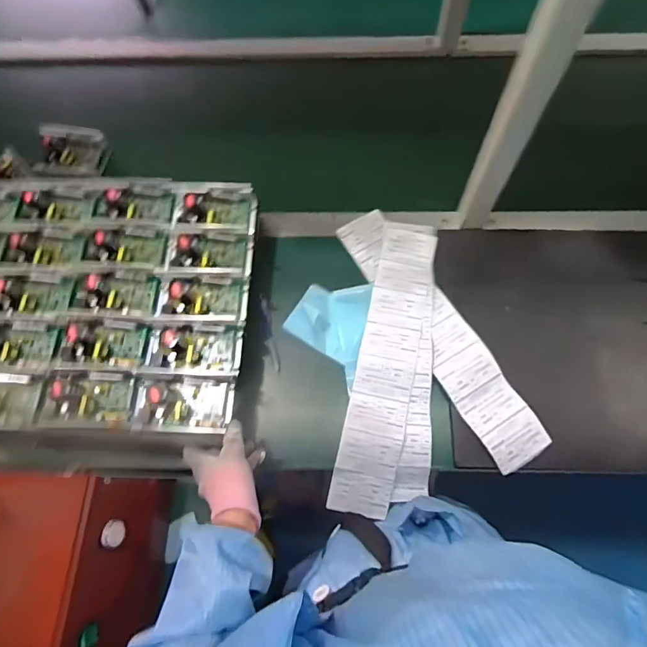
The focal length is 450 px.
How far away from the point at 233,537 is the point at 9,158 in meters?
0.853

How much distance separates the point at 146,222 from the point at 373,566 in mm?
594

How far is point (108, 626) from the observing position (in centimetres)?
54.2

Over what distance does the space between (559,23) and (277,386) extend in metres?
0.592

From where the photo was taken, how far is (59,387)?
0.618 m

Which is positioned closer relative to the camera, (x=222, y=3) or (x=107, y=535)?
(x=107, y=535)

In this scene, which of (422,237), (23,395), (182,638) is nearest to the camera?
(182,638)

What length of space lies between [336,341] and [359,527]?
0.293 m

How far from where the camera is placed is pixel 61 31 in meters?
1.314

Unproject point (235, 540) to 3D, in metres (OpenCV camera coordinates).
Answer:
(-0.091, 0.224, 0.484)

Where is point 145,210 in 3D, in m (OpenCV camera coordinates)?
(-0.295, -0.189, 0.739)

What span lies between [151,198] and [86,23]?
1041mm

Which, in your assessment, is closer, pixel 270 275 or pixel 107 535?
pixel 107 535

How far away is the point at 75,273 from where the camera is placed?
71.6 cm

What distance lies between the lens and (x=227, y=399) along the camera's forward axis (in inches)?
25.70

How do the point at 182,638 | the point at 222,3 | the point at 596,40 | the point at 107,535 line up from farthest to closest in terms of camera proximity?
the point at 222,3 > the point at 596,40 > the point at 107,535 > the point at 182,638

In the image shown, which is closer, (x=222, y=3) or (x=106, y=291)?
(x=106, y=291)

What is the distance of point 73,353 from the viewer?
650 mm

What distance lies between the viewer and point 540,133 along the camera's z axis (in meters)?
0.809

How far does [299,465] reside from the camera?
712 mm

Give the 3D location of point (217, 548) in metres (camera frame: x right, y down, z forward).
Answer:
(-0.106, 0.225, 0.469)

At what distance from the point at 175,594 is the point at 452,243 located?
2.107ft

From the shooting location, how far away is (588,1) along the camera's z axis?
38.9 centimetres
